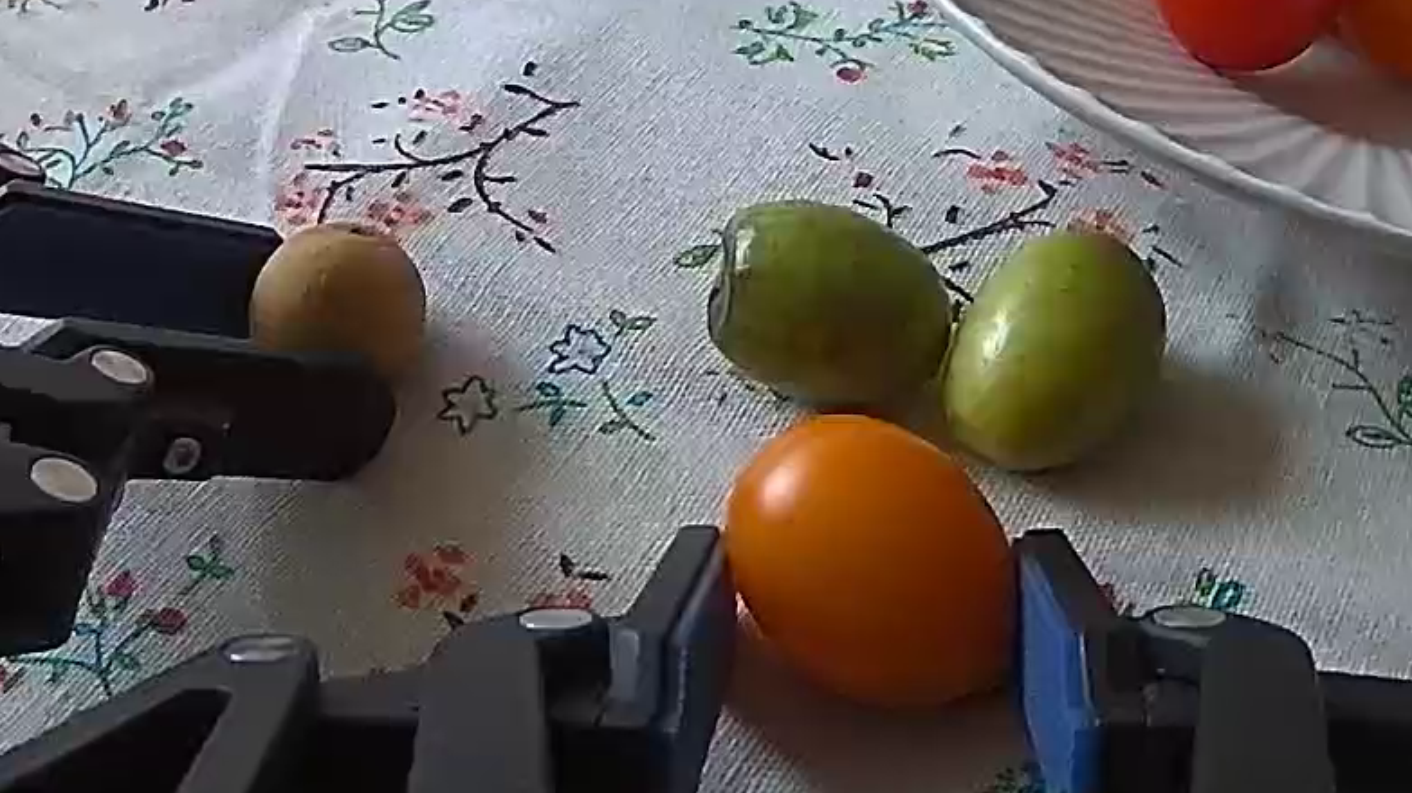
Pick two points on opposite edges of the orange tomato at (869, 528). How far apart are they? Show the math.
Real size ~ 3.3 cm
Opposite edges: (869, 415), (869, 707)
Apparent size = 707 - 415 = 292 px
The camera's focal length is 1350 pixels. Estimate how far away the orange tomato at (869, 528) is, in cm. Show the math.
Distance = focal length * real size / apparent size = 1350 * 3.3 / 292 = 15.3 cm
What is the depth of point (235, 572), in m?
0.162
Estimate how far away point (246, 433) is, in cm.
15.0
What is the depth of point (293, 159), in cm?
22.1
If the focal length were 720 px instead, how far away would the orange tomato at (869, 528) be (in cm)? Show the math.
Distance = focal length * real size / apparent size = 720 * 3.3 / 292 = 8.1 cm
